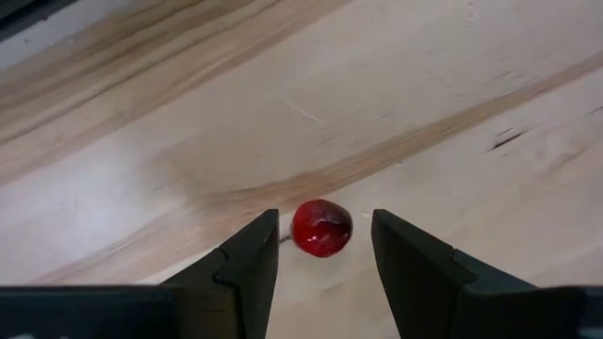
hand-frame displacement to the small red fruit at pixel column 321, row 226: Left by 4 mm, down by 1 mm and forward by 0 mm
